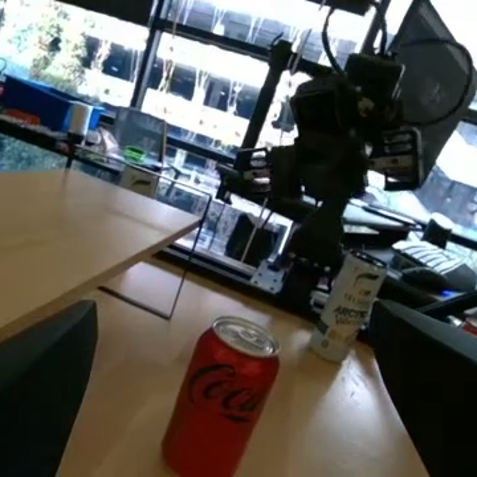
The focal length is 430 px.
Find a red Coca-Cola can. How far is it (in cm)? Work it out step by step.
Pixel: (233, 366)
Edge pixels: (182, 387), (259, 414)
Size in pixels = sqrt((259 - 182)^2 + (414 - 387)^2) = 82 px
True size: about 6.0 cm
Depth = focal length * true size / size in pixels = 430 * 6.0 / 82 = 31.5 cm
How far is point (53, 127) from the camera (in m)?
2.305
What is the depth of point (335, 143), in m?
0.429
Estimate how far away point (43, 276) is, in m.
0.260
